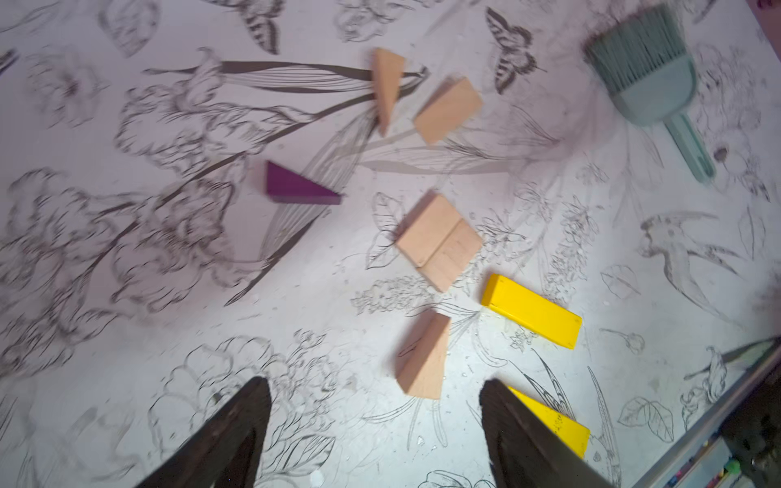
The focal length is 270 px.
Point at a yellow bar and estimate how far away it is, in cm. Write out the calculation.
Location: (508, 299)
Endpoints: (486, 287), (577, 335)
Size in the image = sqrt((577 - 486)^2 + (335 - 287)^2) = 103 px
Actual size ≈ 9.6 cm
Distance = focal length * actual size / size in the image = 270 * 9.6 / 103 = 25.2 cm
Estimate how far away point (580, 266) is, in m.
0.279
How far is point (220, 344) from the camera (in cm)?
21.7
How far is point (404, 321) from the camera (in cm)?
24.3
